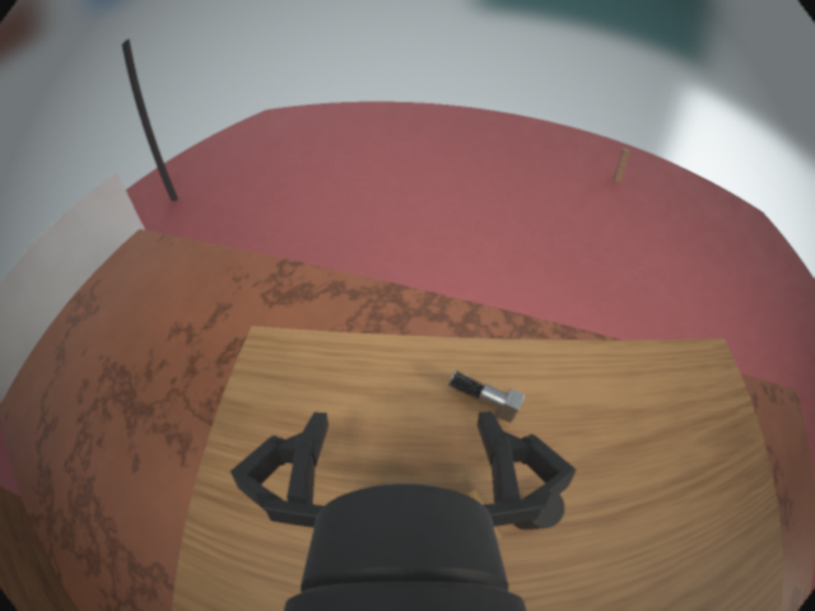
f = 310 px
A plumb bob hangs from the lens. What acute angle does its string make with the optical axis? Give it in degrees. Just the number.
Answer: 42
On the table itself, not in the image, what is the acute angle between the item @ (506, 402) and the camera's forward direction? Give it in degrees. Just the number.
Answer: 57
